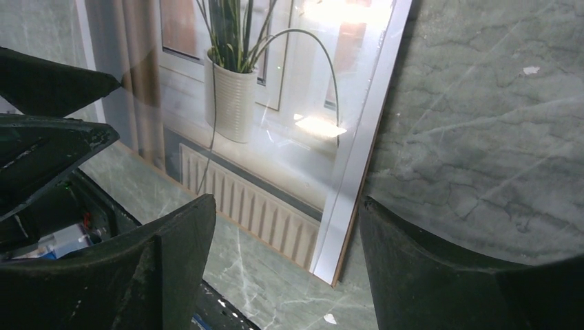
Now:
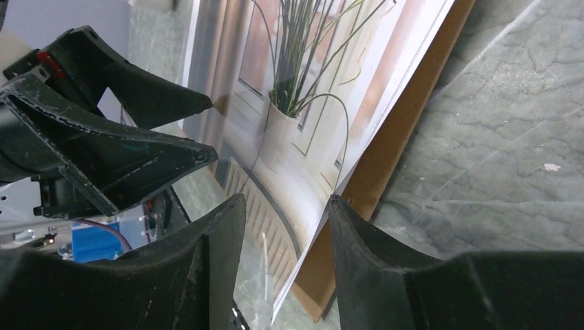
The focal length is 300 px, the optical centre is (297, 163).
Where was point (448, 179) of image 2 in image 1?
[426, 108]
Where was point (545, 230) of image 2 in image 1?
[532, 135]
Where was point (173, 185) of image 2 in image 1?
[109, 191]
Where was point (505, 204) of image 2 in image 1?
[489, 119]
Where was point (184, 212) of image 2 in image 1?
[132, 218]
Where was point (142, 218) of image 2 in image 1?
[82, 238]
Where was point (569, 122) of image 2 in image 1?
[543, 18]
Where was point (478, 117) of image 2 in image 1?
[448, 35]
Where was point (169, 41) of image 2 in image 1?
[49, 24]
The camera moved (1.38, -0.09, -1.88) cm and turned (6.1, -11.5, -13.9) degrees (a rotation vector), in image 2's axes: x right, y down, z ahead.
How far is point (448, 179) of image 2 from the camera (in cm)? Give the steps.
Match in image 1: (426, 108)
Lens distortion: small
With the camera's turn undone = (426, 108) rotated by (-6.1, 11.5, 13.9) degrees = (510, 180)
Disparity in x = 510 - 448 = 62 px
Pixels from centre = 510 - 297 = 213 px
Depth = (focal length · move right - pixels from centre · move ahead) / disparity = (300 · 1.38 - 213 · (-1.88)) / 62 = (414 - (-400.44)) / 62 = 814.44 / 62 = 13.1 cm
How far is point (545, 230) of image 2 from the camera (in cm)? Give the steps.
Match in image 1: (532, 135)
Lens distortion: small
With the camera's turn undone = (532, 135) rotated by (-6.1, 11.5, 13.9) degrees = (646, 243)
Disparity in x = 646 - 545 = 101 px
Pixels from centre = 646 - 297 = 349 px
Depth = (focal length · move right - pixels from centre · move ahead) / disparity = (300 · 1.38 - 349 · (-1.88)) / 101 = (414 - (-656.12)) / 101 = 1070.12 / 101 = 10.6 cm
